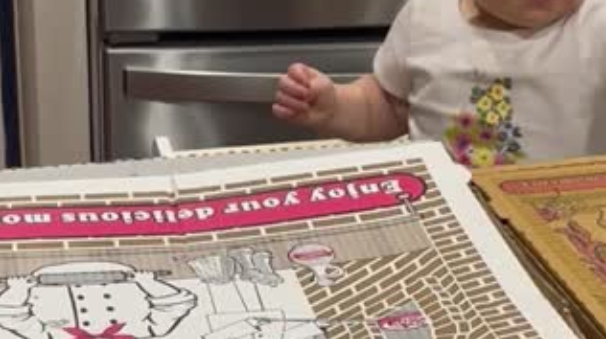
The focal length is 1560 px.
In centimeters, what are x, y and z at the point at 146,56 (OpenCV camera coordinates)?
(-23, -17, 231)

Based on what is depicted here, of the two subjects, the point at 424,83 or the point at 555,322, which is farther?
the point at 424,83

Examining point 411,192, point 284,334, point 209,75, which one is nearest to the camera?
point 284,334

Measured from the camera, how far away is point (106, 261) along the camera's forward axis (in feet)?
2.63

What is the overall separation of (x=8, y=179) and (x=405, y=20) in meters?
0.64

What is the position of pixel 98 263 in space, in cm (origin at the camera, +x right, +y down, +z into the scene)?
(-10, 5, 80)

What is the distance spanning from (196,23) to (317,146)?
1.22 m

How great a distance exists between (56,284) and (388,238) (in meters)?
0.18

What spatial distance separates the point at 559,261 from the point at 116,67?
155 cm

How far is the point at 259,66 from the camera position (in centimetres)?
233

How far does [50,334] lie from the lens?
2.41ft

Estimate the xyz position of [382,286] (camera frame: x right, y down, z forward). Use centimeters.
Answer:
(4, 6, 79)

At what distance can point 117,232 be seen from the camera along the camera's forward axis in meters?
0.83

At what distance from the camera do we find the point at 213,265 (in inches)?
31.5

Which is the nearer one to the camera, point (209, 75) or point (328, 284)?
point (328, 284)

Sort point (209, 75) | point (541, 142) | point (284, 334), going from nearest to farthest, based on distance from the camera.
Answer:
point (284, 334) < point (541, 142) < point (209, 75)

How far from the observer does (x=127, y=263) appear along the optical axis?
31.5 inches

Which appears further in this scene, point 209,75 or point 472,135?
point 209,75

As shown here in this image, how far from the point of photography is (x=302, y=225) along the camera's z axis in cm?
84

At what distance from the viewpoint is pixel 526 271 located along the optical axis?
81 centimetres

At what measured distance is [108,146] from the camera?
2.39m

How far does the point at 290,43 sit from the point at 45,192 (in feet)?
4.90

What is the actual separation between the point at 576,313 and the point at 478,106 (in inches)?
24.0
